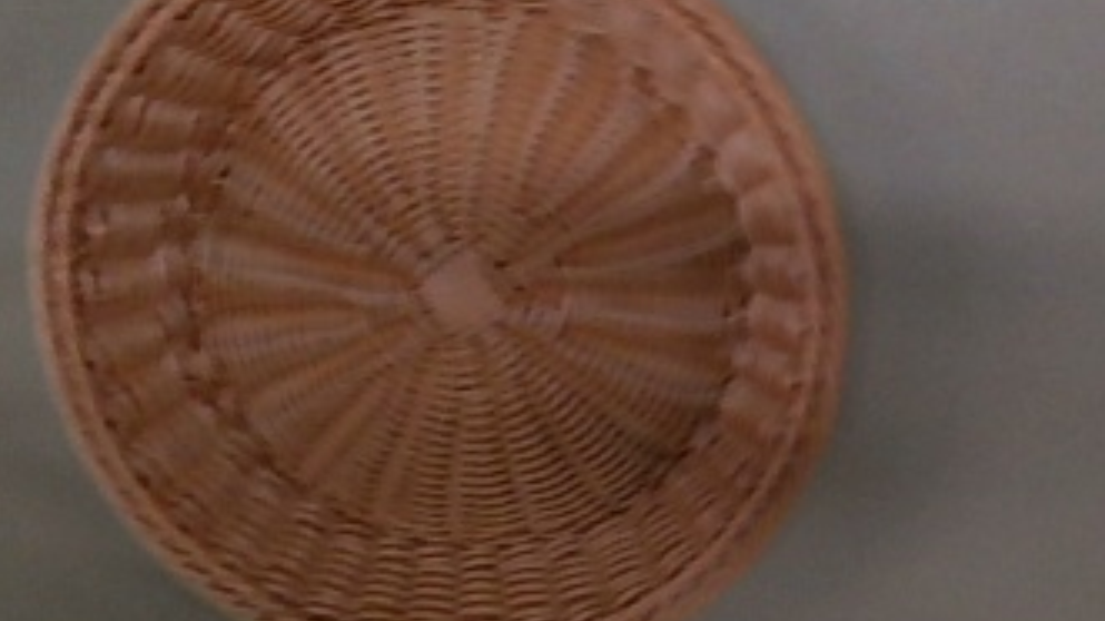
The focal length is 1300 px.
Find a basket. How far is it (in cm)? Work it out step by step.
Position in the image: (442, 265)
Edge pixels: (38, 285), (842, 285)
Apparent span = 842 - 38 = 804 px
True span ≈ 28.9 cm
Distance = focal length * true span / apparent span = 1300 * 28.9 / 804 = 46.7 cm
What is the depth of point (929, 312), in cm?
51.8
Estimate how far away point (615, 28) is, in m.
0.472
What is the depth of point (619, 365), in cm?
51.0
